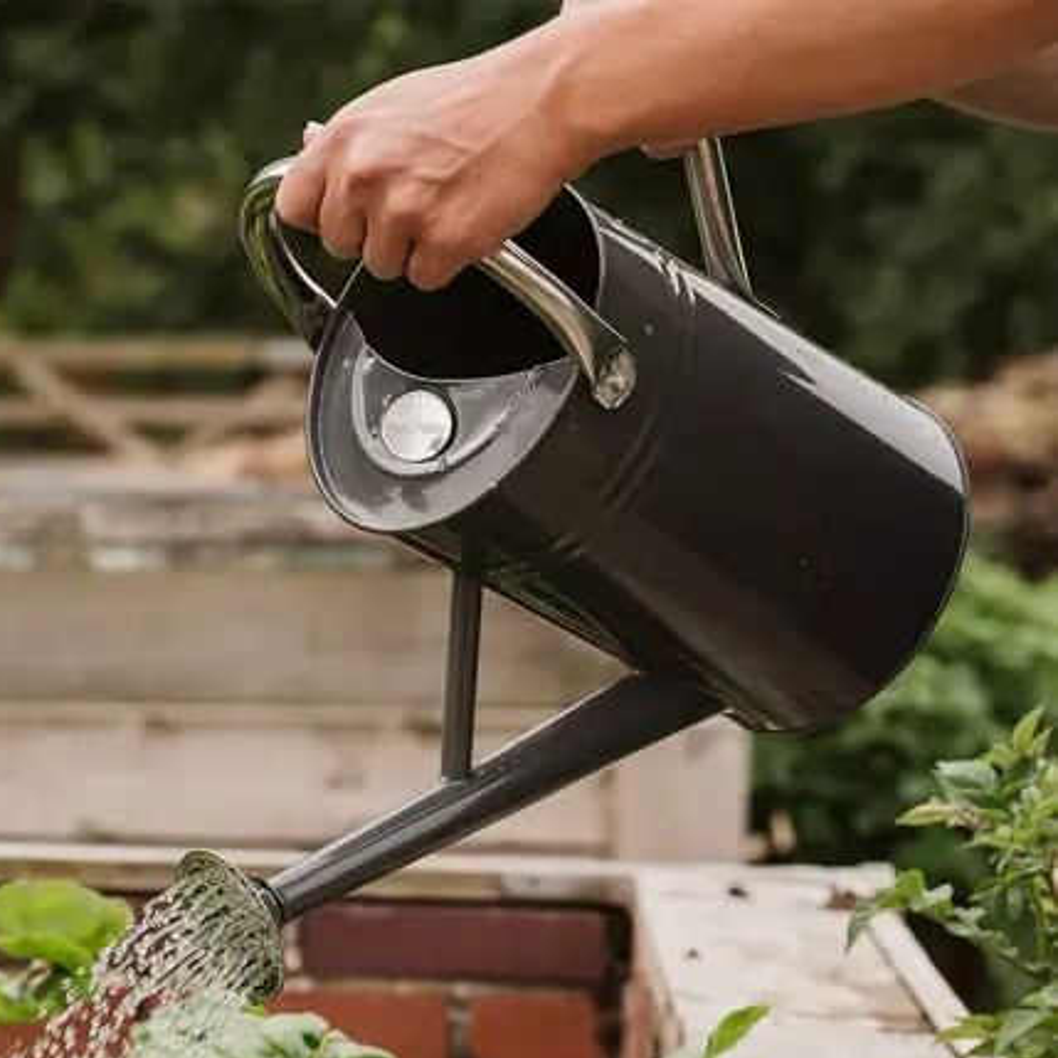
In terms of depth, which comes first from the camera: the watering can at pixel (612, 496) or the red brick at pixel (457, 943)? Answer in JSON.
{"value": "watering can"}

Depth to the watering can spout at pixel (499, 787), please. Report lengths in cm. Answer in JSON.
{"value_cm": 174.8}

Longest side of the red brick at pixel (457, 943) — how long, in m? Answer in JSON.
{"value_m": 0.203}

